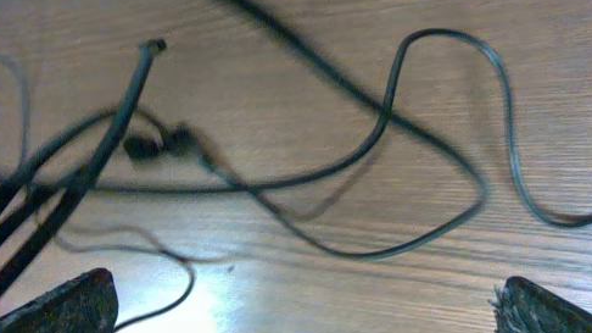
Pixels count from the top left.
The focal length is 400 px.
Q: Depth reading at the point at (273, 247)?
A) 11.3 inches
B) 7.9 inches
A: A
Q: Range to the point at (289, 70)?
A) 10.5 inches
B) 20.8 inches
A: A
Q: In this image, which is closer: the point at (476, 248) or the point at (560, 1)?
A) the point at (476, 248)
B) the point at (560, 1)
A: B
Q: Of the point at (268, 137) and the point at (138, 326), is the latter farther from the camera?
A) No
B) Yes
A: B
Q: does the camera sit more than 20 inches from the point at (113, 139)
A) No
B) Yes
A: A
Q: What's the as-the-crow-flies distance from the point at (560, 1) to the point at (138, 326)?
A) 7.5 inches
B) 15.4 inches
C) 31.6 inches
A: B
